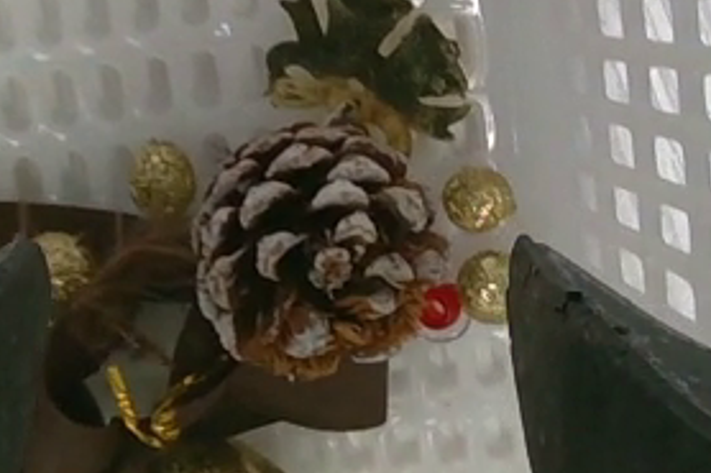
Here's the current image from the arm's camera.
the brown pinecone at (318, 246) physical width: 40 mm
